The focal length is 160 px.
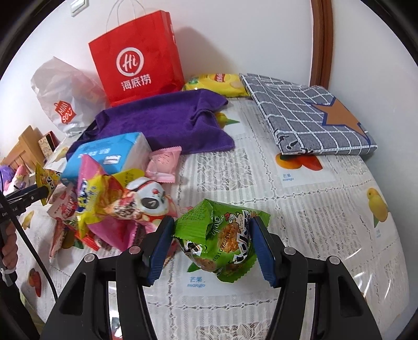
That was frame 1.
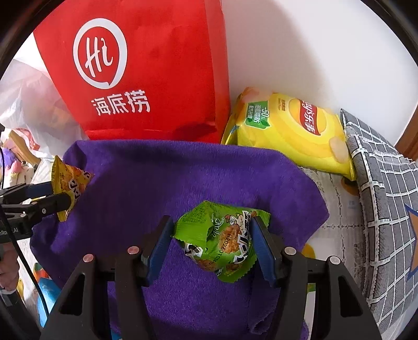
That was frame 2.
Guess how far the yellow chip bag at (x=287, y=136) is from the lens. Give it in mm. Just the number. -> 163
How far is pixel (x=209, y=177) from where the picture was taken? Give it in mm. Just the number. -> 179
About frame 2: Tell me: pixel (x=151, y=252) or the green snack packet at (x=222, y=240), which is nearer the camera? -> pixel (x=151, y=252)
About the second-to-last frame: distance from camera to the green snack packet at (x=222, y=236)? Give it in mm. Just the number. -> 99
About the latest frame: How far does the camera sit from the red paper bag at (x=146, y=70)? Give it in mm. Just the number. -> 106
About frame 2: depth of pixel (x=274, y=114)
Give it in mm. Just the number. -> 170
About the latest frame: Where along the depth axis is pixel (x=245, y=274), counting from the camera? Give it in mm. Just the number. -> 120
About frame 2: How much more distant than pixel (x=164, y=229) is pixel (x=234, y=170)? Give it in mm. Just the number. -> 78
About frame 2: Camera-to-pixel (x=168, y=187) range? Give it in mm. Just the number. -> 180
